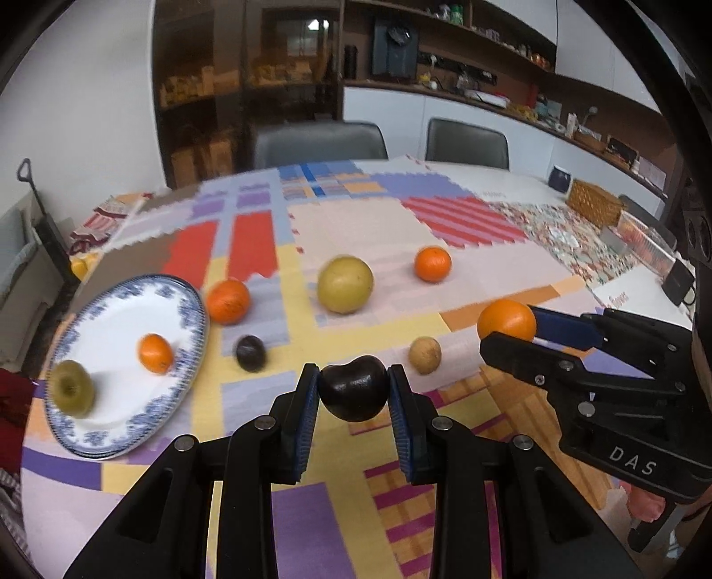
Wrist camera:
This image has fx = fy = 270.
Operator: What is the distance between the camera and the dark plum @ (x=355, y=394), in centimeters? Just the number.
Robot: 10.2
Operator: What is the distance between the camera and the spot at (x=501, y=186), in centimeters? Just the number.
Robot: 60.9
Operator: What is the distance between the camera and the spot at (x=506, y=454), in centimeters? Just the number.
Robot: 6.4
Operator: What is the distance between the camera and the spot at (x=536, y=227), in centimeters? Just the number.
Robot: 43.2
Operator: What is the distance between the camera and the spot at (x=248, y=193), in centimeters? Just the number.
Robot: 46.0
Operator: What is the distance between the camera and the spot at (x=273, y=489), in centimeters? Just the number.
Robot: 13.4
